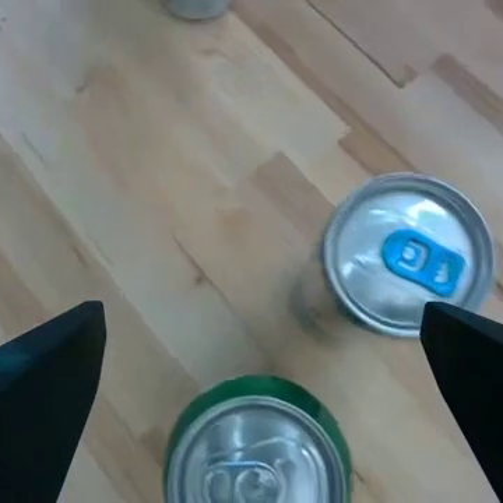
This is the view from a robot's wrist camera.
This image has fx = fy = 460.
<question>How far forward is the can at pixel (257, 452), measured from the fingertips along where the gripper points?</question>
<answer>Close to 1.8 cm.</answer>
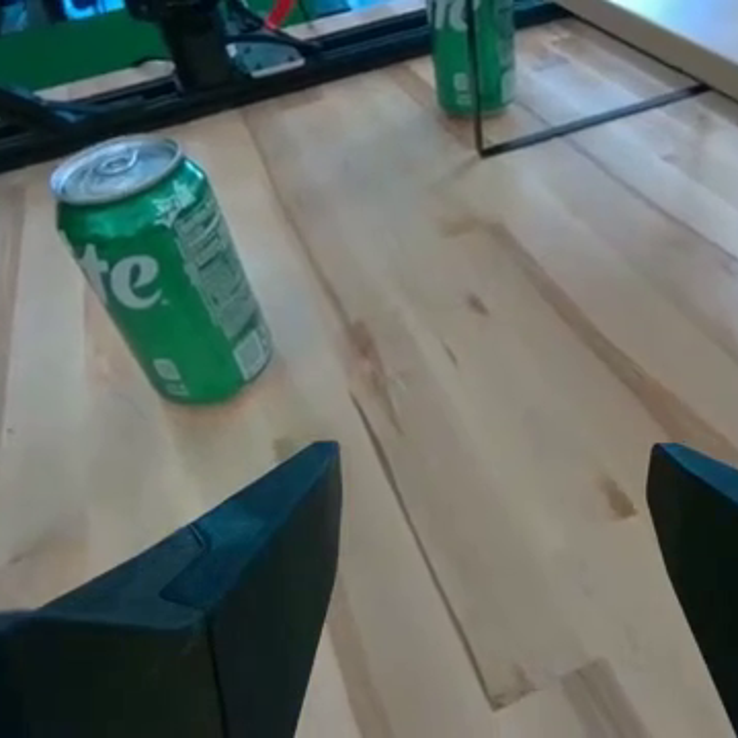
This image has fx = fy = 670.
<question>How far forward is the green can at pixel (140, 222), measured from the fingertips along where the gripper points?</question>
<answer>Close to 17.2 cm.</answer>
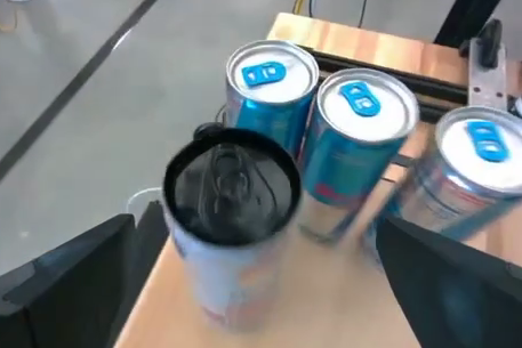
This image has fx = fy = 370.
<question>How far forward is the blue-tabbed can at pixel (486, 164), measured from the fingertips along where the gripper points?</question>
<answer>Close to 6.1 cm.</answer>
